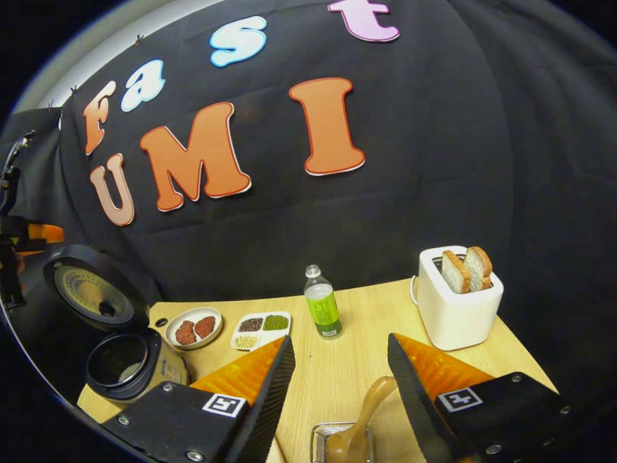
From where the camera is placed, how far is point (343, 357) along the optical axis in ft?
1.445

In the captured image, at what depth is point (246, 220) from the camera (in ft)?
2.249

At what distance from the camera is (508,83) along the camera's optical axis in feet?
1.274

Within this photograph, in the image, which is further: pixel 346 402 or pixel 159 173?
pixel 159 173

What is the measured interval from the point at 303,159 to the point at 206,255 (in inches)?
18.36

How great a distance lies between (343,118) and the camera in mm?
547

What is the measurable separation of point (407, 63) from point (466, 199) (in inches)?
18.86

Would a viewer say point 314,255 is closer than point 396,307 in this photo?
No

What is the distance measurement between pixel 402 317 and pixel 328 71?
73.5cm

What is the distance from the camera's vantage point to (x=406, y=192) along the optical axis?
0.605m

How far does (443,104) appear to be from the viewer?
1.619 feet

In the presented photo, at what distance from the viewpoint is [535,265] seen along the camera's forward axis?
479 millimetres

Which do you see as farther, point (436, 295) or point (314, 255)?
point (314, 255)

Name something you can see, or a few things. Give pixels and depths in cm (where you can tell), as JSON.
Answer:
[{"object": "toaster", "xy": [457, 307], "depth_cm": 31.8}, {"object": "bottle", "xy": [321, 311], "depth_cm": 47.1}, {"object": "chopstick holder", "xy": [321, 443]}, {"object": "small plate", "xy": [193, 328], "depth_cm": 61.2}, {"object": "rice cooker", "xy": [127, 363]}, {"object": "table", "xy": [333, 377], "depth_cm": 39.1}]

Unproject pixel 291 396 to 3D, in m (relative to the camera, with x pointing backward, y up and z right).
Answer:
(-0.361, -0.358, -0.045)

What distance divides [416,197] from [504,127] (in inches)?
15.67

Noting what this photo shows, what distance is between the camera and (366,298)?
2.059 ft

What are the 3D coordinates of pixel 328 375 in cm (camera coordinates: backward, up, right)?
(-40.0, -32.4, 3.0)
